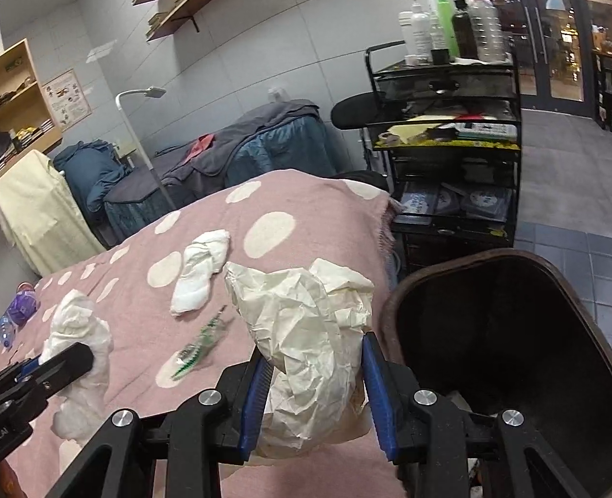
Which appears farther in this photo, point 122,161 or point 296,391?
point 122,161

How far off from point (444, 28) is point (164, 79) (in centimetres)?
194.2

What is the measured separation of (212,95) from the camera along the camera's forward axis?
5.275ft

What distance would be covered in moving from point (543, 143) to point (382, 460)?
10.006 ft

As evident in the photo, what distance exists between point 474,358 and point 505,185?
18.13 inches

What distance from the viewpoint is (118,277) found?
507 mm

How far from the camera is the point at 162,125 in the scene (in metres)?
2.11

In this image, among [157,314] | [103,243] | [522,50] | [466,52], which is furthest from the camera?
[522,50]

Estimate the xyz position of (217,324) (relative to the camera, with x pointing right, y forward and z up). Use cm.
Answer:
(-9.0, 28.7, -7.5)

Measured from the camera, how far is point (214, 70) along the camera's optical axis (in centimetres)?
146.2

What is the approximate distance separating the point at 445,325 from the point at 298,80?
1.29 m

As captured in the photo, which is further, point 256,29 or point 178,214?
point 256,29

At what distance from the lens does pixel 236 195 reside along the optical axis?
0.50 m

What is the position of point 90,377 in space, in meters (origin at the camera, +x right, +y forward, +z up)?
(-0.132, 0.134, -0.074)

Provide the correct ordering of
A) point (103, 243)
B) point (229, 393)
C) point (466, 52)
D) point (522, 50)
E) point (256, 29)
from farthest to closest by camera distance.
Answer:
1. point (522, 50)
2. point (103, 243)
3. point (256, 29)
4. point (466, 52)
5. point (229, 393)

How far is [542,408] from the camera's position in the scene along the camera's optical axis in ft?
0.86

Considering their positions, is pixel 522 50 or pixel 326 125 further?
pixel 522 50

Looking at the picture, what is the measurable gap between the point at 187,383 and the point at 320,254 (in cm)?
18.2

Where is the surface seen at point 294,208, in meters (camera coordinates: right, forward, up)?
(-0.015, 0.379, 0.051)

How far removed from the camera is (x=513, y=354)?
13.49 inches

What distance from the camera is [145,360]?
0.31 metres

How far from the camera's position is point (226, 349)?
0.25 metres

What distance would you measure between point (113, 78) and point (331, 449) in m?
3.24
